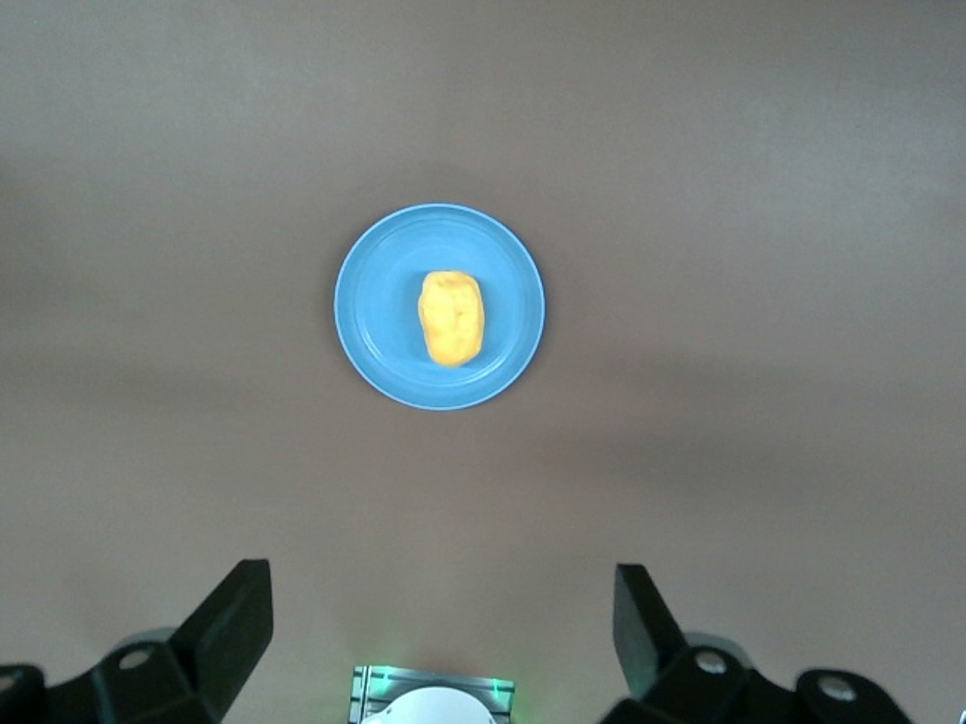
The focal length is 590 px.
Question: If I'm looking through this camera, how far away is the plate at x=370, y=311?
Answer: Approx. 571 millimeters

Question: If I'm looking through this camera, how far away is the potato at x=452, y=317?
Answer: Approx. 533 millimeters

Question: I'd like to know the width of the potato at x=452, y=317.
Answer: Approx. 58 millimeters

Question: The potato at x=452, y=317, length end to end?
Answer: Approx. 90 millimeters

Question: Find the real distance, not the image one, between the potato at x=452, y=317 and the plate at x=370, y=311.
Answer: Approx. 91 millimeters

Question: Tell me if the plate at x=370, y=311 would slide into a 300 millimeters opening without touching the sides. Return a boolean.
Answer: True

